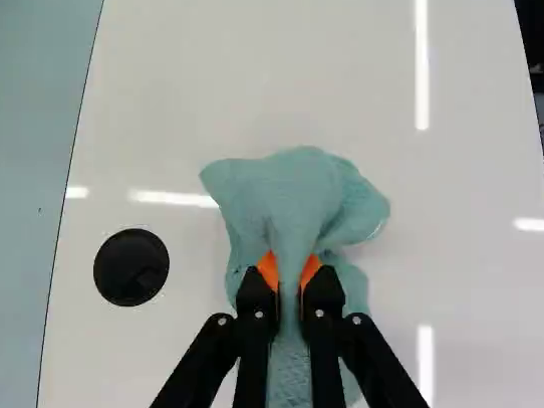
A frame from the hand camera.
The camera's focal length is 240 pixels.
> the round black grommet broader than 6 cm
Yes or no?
yes
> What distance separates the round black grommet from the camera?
28.1 cm
